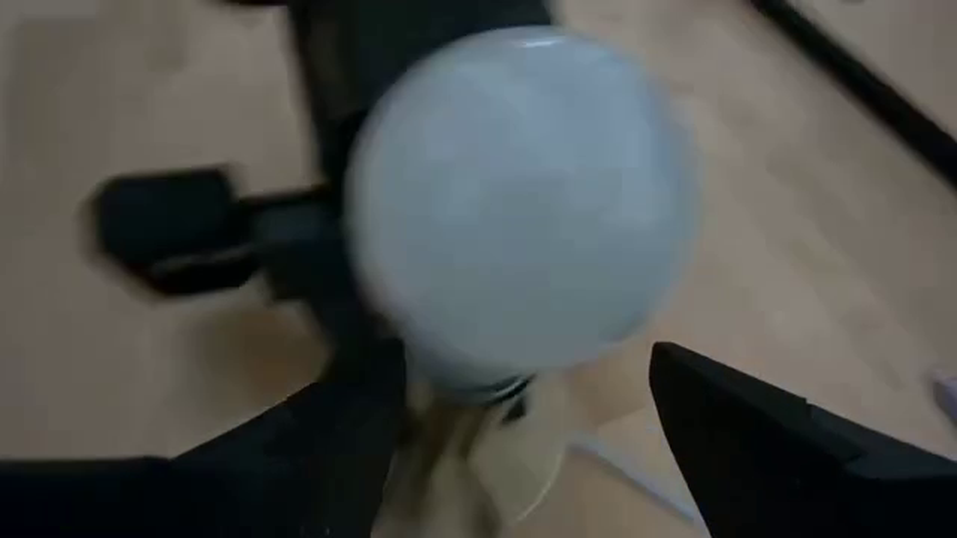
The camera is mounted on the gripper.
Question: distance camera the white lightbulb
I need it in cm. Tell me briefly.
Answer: Looks like 7.4 cm.

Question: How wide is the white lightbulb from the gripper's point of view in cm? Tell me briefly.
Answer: My estimate is 5.7 cm.

